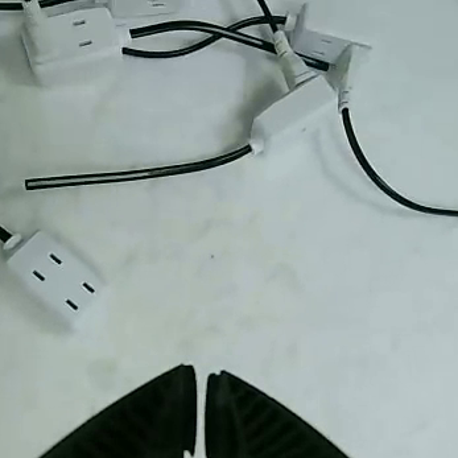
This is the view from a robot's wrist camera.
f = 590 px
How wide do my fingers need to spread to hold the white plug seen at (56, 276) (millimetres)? 29 mm
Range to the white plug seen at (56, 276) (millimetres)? 298 mm
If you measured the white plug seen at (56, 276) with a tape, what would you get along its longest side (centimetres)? 4.6 cm
